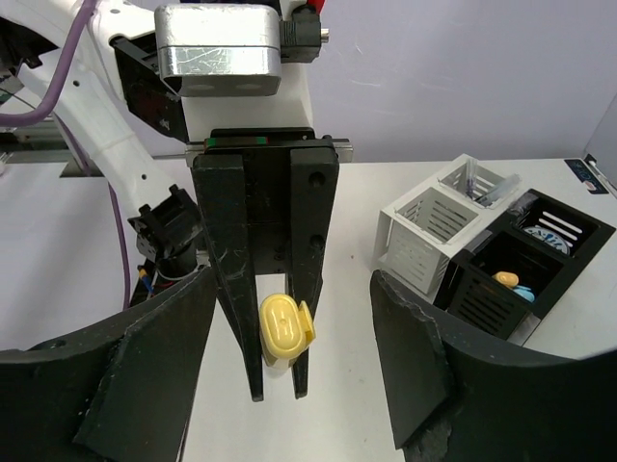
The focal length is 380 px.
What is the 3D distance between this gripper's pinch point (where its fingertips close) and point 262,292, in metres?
0.41

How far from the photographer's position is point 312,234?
0.18 meters

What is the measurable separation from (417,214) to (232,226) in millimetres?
403

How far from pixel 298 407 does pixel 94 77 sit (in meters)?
0.44

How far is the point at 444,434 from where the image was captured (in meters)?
0.07

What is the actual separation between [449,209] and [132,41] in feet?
1.34

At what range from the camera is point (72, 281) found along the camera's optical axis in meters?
0.59

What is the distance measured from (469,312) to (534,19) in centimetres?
51.4

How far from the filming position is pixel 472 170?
0.54 meters

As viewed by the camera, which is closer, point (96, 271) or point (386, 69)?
point (96, 271)

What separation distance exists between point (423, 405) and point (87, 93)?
18.38 inches

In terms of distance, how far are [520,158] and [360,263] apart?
1.623ft

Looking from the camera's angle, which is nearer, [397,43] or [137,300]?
[137,300]

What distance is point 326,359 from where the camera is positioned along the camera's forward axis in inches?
19.03

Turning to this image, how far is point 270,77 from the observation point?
0.435 ft

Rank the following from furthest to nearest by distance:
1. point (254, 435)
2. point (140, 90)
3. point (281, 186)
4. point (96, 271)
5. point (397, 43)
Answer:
point (397, 43) > point (96, 271) > point (254, 435) > point (140, 90) > point (281, 186)

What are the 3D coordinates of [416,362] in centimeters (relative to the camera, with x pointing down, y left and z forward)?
(3.0, -2.6, 9.1)

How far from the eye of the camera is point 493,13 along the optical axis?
616mm

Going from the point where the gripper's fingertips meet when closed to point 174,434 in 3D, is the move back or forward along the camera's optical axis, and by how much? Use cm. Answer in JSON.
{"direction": "back", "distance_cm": 4.4}

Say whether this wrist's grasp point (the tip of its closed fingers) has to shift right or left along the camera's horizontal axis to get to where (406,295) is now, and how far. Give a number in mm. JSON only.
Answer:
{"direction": "right", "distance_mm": 36}

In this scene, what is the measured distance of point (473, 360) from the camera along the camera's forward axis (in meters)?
0.06

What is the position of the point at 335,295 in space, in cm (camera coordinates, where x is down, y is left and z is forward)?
(8.6, -4.0, 55.0)

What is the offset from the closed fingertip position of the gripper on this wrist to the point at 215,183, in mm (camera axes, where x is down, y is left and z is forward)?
(-40, 34, 15)

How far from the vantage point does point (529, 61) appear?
2.199 ft

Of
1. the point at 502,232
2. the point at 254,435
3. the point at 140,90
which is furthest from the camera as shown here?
the point at 502,232

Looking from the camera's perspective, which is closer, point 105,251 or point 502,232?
point 502,232

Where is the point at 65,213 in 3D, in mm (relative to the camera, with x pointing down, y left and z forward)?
(-44, 453, 695)
